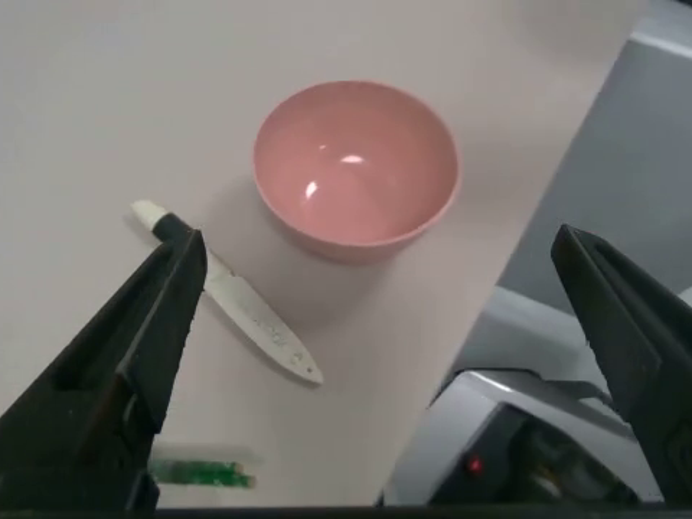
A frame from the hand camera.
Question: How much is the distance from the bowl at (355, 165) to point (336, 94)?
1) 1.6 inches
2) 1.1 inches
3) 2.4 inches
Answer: 3) 2.4 inches

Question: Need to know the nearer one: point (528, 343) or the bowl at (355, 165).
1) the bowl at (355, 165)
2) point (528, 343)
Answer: 1) the bowl at (355, 165)

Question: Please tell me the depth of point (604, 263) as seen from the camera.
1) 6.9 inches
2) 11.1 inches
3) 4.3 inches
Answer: 3) 4.3 inches

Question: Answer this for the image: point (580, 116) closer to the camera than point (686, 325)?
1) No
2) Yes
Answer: 1) No

